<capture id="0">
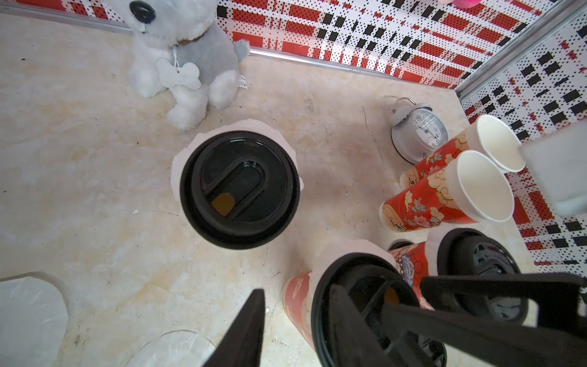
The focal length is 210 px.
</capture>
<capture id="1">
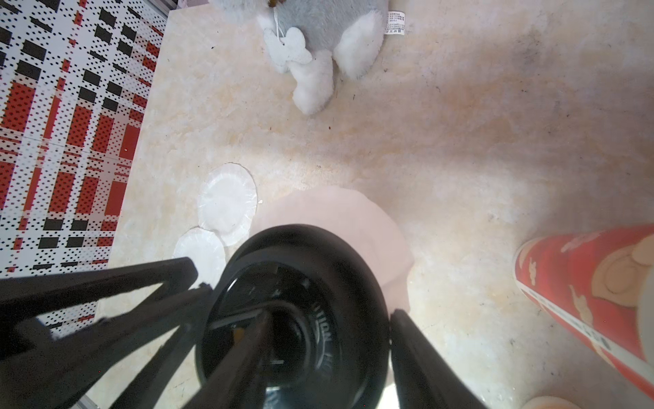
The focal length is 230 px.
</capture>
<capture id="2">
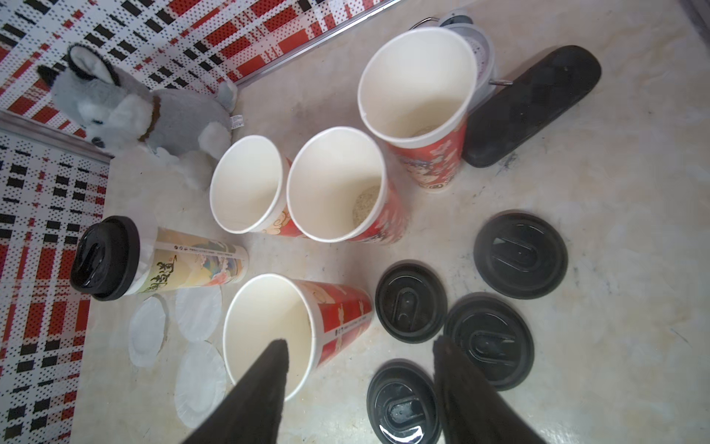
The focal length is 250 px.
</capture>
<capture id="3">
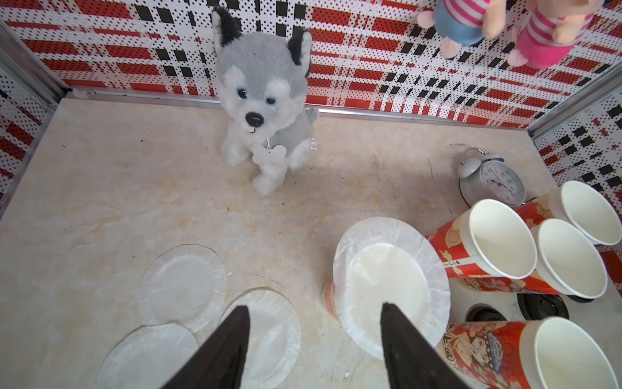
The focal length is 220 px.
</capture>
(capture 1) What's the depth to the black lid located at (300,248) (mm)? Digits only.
98
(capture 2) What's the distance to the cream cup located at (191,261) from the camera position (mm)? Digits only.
333
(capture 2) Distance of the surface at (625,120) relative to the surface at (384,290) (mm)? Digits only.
322
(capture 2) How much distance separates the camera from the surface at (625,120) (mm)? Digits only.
272
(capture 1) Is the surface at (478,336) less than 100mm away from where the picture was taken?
no
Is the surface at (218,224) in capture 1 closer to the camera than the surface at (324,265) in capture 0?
no
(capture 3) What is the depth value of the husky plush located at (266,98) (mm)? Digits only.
265
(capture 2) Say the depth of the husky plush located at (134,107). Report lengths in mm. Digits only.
371
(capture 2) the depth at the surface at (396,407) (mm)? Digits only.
287
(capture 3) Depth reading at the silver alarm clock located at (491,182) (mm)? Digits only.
454
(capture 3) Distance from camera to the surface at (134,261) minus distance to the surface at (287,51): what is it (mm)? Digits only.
72
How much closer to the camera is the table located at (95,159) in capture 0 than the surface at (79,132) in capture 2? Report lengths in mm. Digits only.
347
